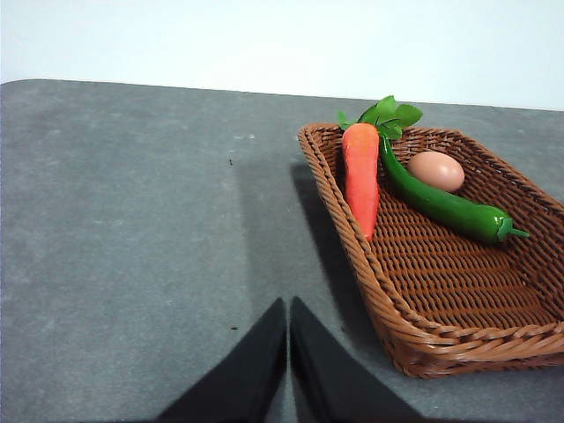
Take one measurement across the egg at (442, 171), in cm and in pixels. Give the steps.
Physical size ≈ 5.8 cm
Edges: (410, 160), (464, 179)
Size in the image = √((464 - 410)² + (179 - 160)²) = 57 px
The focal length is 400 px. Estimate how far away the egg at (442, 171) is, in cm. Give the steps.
Depth = focal length · physical size / size in the image = 400 · 5.8 / 57 = 40.7 cm
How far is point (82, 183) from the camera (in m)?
0.408
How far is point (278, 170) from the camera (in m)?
0.477
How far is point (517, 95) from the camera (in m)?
0.812
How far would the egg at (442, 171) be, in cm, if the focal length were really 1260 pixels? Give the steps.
Depth = focal length · physical size / size in the image = 1260 · 5.8 / 57 = 128.2 cm
